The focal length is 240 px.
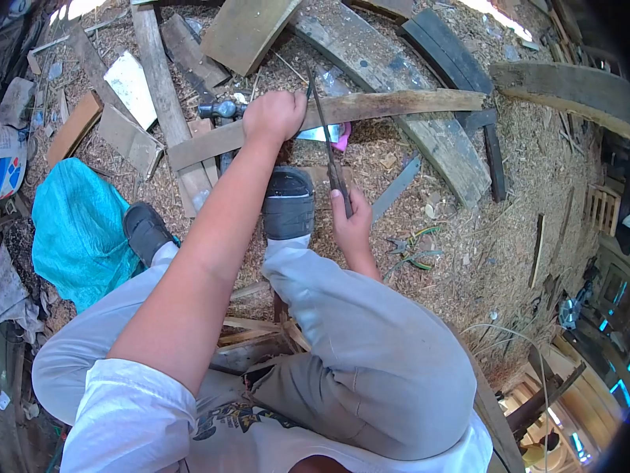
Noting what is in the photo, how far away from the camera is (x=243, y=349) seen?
1.540 ft

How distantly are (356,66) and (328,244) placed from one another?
42.0 cm

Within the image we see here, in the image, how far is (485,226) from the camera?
0.63m

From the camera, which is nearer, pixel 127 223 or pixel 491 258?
pixel 127 223

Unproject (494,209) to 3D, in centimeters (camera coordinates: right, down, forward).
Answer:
(56.4, -8.9, 60.1)

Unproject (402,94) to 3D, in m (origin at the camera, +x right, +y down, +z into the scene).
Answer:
(0.176, -0.275, 0.391)

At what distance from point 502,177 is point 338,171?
20.15 inches

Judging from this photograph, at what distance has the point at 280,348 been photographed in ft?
1.55

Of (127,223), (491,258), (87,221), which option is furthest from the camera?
(491,258)

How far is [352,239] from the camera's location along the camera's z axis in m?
0.42

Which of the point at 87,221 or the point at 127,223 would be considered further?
the point at 127,223

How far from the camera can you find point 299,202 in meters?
0.47

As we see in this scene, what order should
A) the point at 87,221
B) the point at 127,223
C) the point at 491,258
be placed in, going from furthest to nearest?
the point at 491,258 → the point at 127,223 → the point at 87,221

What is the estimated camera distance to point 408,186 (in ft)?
1.84

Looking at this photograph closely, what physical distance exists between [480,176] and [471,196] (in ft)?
0.20

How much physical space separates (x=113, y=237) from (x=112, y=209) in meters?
0.07

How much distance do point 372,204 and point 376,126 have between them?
0.617ft

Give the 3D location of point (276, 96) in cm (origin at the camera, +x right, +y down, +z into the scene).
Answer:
(-6.1, -24.2, 36.3)

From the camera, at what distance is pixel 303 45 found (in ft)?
1.24

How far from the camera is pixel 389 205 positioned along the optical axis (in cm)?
59.0

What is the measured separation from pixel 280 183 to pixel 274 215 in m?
0.06

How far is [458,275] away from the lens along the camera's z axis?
26.37 inches

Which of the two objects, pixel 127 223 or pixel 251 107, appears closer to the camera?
pixel 251 107
